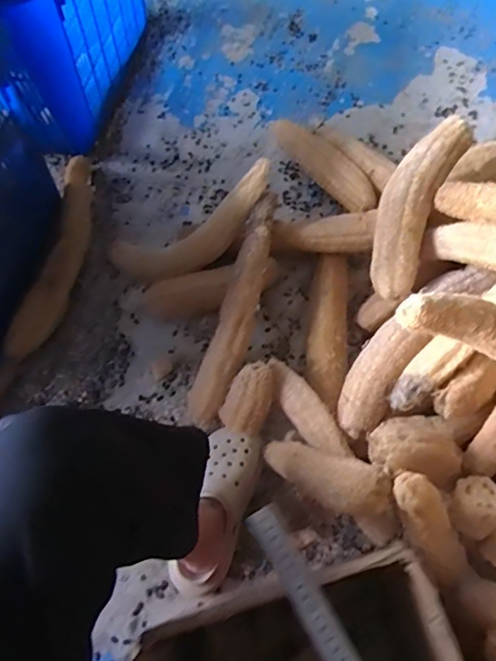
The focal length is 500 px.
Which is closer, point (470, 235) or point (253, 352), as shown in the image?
point (470, 235)

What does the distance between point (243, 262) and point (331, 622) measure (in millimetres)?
548

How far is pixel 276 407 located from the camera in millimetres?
822

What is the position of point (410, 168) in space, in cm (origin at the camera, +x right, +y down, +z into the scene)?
(27.7, -27.7, 86.1)

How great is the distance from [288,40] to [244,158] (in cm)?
37.9

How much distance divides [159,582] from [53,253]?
626 millimetres

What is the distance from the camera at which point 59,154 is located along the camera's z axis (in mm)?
1120

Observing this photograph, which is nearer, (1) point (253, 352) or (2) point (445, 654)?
(2) point (445, 654)

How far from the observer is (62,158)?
3.663 ft

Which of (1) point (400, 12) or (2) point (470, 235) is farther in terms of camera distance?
(1) point (400, 12)

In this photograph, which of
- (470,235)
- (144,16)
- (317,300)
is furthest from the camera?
(144,16)

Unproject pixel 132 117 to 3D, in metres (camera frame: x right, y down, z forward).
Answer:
(-0.269, -0.495, 1.171)

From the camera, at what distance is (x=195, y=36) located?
127.6 centimetres

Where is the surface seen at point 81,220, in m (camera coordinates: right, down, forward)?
(-0.345, -0.227, 1.045)

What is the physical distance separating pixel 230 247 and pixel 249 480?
412 millimetres

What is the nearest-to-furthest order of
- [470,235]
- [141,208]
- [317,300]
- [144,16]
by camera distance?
1. [470,235]
2. [317,300]
3. [141,208]
4. [144,16]

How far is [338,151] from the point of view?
101.8 cm

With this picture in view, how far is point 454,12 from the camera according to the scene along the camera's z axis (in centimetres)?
127.6

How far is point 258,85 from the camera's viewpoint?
1199 millimetres

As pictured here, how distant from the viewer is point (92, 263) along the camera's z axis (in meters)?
0.993

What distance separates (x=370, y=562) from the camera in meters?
0.488

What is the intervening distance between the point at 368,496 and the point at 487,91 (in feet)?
3.354

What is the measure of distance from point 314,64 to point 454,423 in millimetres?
921
